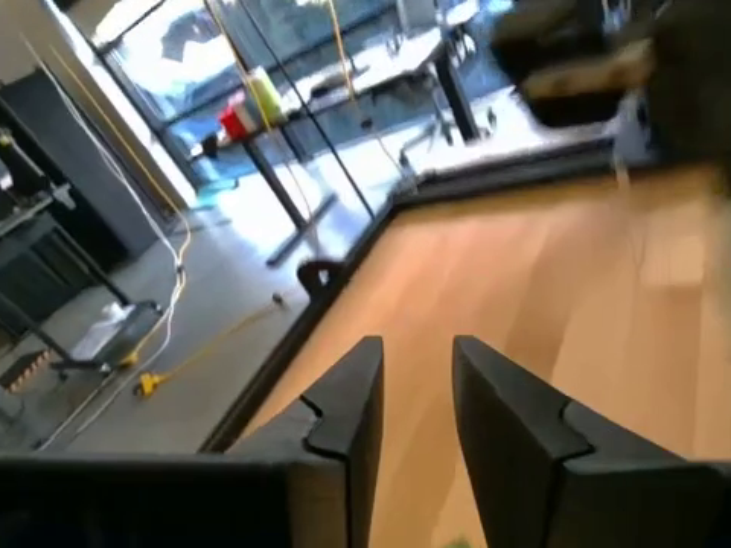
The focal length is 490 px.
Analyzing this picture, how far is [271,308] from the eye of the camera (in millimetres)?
2780

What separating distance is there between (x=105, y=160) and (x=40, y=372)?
5.895 ft

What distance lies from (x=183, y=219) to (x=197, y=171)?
0.503 meters

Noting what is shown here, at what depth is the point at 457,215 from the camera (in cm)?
65.7

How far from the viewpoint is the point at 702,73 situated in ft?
0.473

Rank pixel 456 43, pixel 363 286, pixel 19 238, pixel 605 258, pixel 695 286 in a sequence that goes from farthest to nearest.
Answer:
pixel 19 238 > pixel 456 43 > pixel 363 286 > pixel 605 258 > pixel 695 286

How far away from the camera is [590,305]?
1.379ft

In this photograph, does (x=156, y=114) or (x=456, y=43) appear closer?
(x=456, y=43)

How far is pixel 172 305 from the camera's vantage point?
3.536 m

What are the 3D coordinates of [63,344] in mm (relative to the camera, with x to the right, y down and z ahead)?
(-2166, 507, 3480)

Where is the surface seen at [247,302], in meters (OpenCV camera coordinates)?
(-0.723, 0.173, 3.013)

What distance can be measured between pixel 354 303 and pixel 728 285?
37.3cm

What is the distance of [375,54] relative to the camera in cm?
249.7

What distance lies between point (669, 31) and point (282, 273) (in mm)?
3017

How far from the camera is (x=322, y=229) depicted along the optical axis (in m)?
3.375

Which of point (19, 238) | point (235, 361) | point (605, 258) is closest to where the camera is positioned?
point (605, 258)

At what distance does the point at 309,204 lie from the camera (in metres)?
3.777

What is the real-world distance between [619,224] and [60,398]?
3.520 metres

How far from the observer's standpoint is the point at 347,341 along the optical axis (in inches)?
21.49

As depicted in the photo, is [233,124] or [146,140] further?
[146,140]

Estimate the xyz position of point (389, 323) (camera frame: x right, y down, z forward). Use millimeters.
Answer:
(26, 54, 539)

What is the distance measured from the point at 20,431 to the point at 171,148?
8.972ft

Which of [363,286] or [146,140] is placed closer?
[363,286]
